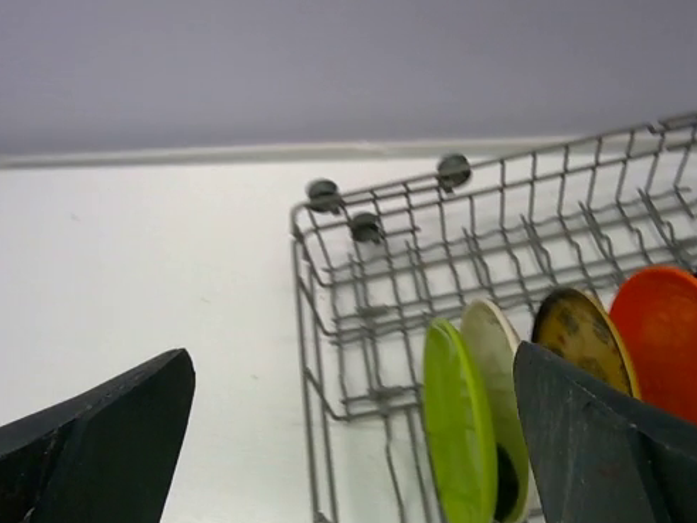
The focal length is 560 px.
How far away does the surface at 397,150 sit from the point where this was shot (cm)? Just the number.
65.1
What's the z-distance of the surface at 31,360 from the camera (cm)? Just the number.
57.4
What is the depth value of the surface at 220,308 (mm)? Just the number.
563
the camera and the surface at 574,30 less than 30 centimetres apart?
Nope.
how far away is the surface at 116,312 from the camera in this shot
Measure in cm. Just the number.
58.8
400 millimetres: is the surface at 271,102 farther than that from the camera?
Yep.
